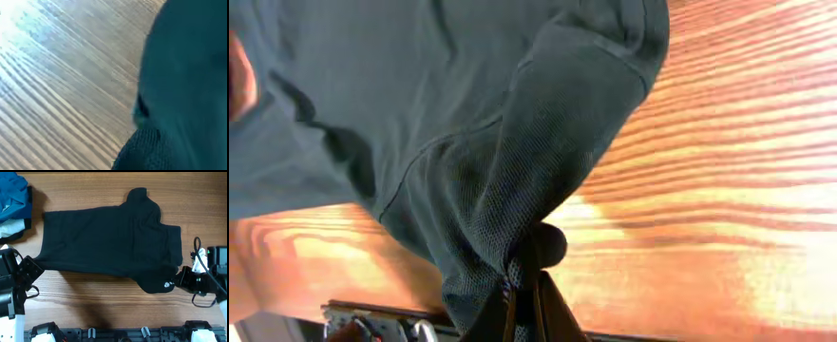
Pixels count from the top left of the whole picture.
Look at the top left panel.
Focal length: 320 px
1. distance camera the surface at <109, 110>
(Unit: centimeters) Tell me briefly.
29.5 cm.
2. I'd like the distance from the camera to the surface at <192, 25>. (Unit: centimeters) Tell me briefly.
It's roughly 32.0 cm from the lens.
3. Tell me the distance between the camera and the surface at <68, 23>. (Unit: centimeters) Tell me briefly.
30.0 cm from the camera.
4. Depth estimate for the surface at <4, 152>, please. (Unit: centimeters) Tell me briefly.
The surface at <4, 152> sits about 27.7 cm away.
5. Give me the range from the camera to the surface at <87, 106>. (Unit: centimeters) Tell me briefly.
I'd say 29.3 cm.
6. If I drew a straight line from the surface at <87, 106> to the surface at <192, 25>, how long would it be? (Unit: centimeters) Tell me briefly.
Estimated: 13.2 cm.
